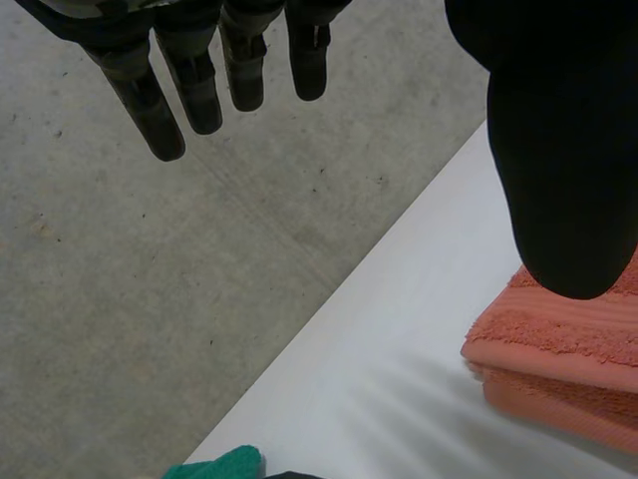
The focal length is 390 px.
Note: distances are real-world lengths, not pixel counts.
direct distance pixel (140, 143)–pixel (39, 362) ... 36.0 centimeters
sensor-to-pixel (23, 391) distance ... 56.0 centimeters
est. distance pixel (170, 279) to pixel (363, 87) ... 49.2 centimeters
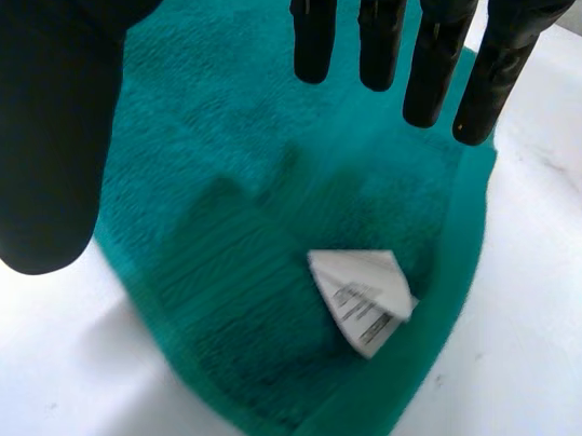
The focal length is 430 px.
direct distance the towel near (239, 241)–pixel (571, 77) ... 42.6 centimeters
sensor-to-towel near (239, 241) distance ... 18.3 centimeters
est. distance pixel (483, 389) to pixel (465, 392) ... 0.8 centimeters
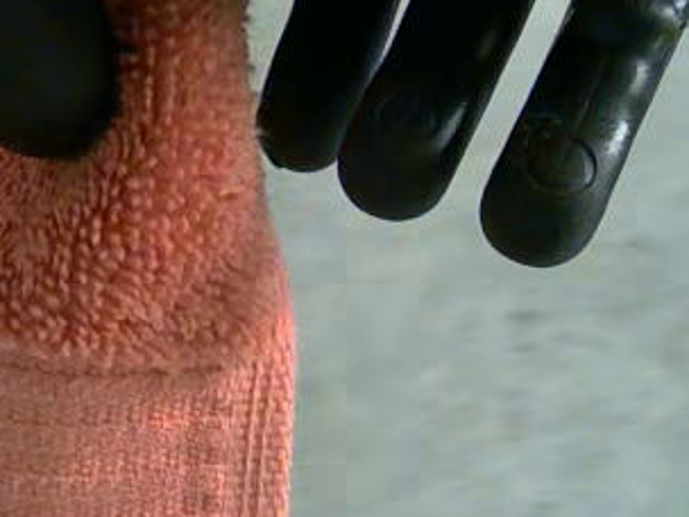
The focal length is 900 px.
direct distance pixel (400, 443)–pixel (449, 422) ... 4.5 centimeters
sensor-to-pixel (404, 379) distance ... 66.0 centimeters
est. distance pixel (429, 461) to pixel (404, 379) ... 6.5 centimeters
